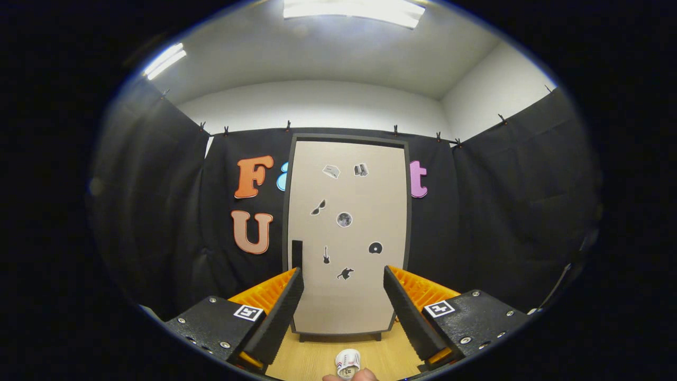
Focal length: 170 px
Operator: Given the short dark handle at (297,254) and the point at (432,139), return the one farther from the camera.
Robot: The point at (432,139)
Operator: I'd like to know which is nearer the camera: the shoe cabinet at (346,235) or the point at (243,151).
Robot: The shoe cabinet at (346,235)
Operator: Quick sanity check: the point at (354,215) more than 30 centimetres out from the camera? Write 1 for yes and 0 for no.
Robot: 1
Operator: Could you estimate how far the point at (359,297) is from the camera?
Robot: 45.0 centimetres
